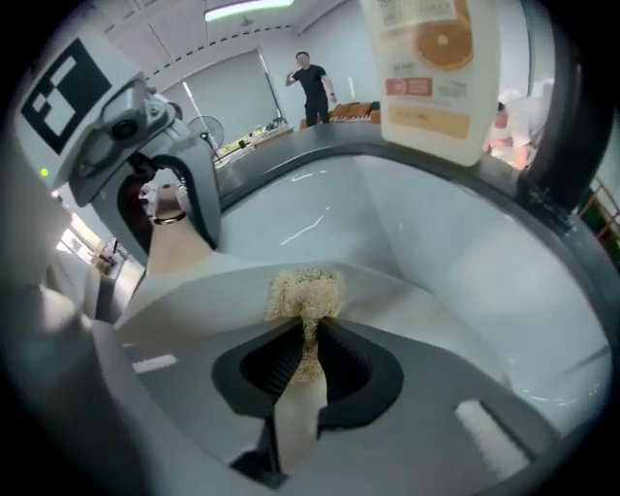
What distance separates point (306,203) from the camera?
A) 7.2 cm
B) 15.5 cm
B
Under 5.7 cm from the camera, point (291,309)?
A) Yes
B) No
B
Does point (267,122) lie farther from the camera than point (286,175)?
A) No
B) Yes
B
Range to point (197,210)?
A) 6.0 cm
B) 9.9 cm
B
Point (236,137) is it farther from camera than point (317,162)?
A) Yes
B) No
A
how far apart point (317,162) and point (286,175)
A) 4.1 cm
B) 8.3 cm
A
